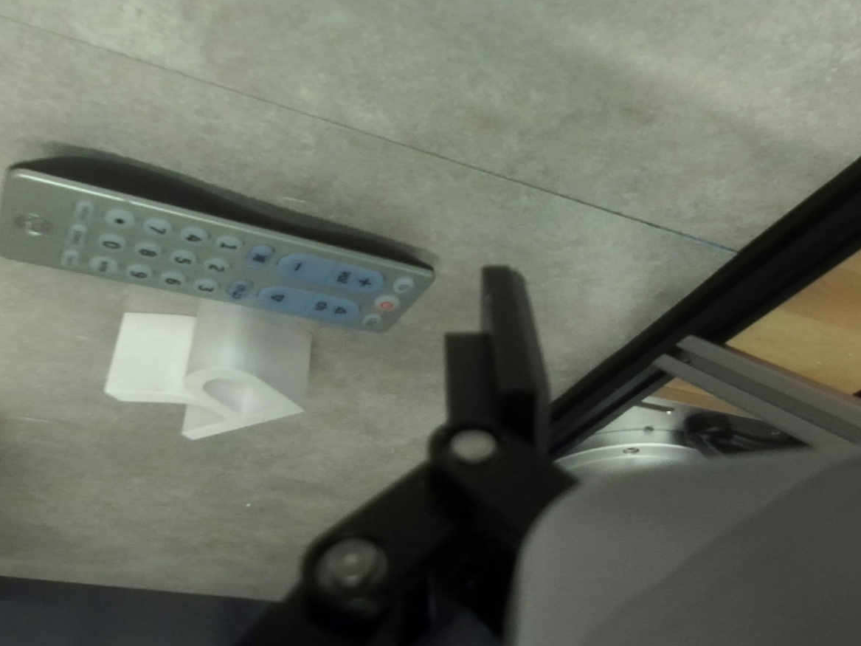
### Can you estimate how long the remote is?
Looks like 0.149 metres.

